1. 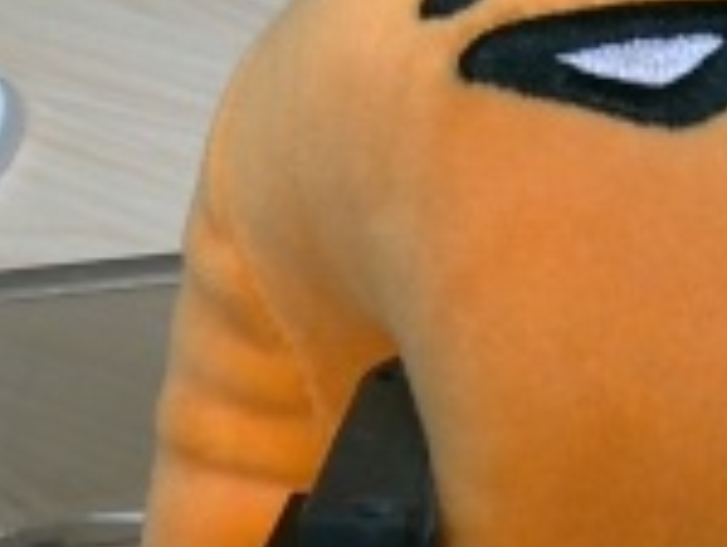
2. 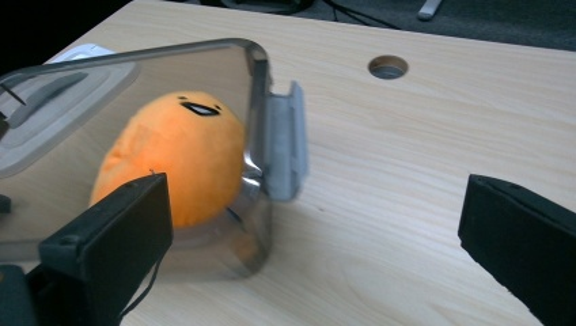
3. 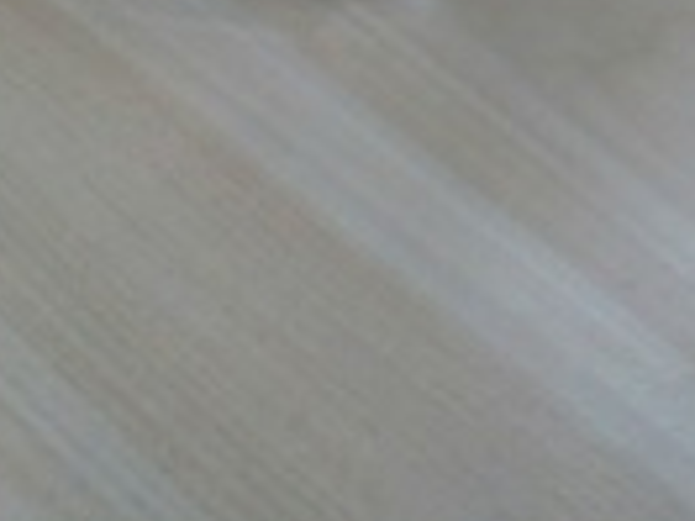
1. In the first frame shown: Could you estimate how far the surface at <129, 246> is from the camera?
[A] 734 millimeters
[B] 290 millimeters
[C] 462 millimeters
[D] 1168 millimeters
C
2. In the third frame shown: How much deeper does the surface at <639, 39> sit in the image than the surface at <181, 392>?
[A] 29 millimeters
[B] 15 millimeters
A
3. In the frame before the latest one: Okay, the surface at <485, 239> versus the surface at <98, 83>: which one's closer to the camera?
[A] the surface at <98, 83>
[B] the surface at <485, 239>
B
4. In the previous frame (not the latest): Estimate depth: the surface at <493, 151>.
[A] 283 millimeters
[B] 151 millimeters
A
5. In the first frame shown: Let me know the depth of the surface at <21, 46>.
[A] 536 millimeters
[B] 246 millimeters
A
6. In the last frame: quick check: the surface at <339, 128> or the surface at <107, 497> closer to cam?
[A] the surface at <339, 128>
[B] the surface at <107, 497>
B
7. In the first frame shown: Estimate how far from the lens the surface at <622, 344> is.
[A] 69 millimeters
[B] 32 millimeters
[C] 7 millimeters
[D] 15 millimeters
A
